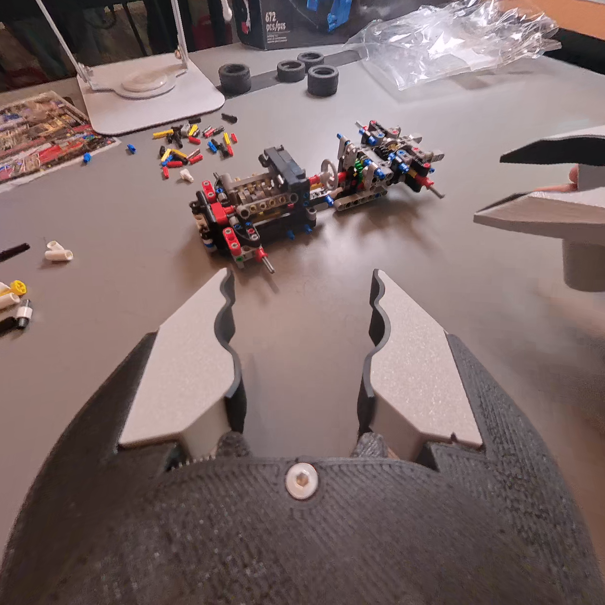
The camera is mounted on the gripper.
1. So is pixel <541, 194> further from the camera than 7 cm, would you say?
yes
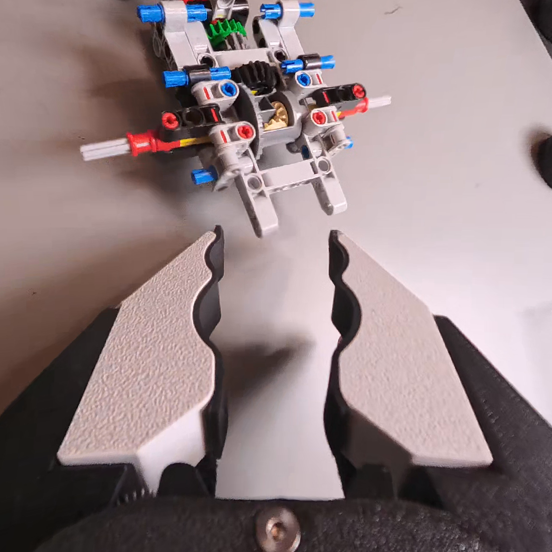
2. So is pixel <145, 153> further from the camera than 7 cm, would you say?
yes
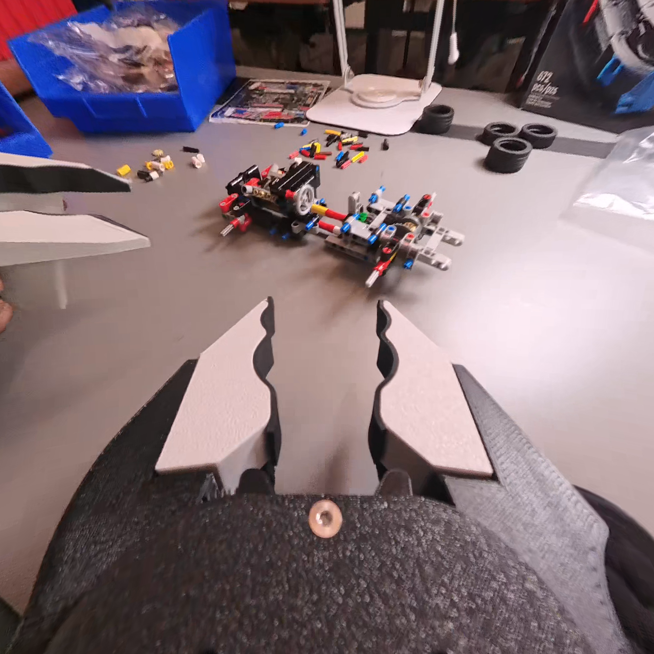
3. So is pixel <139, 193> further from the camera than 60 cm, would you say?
no
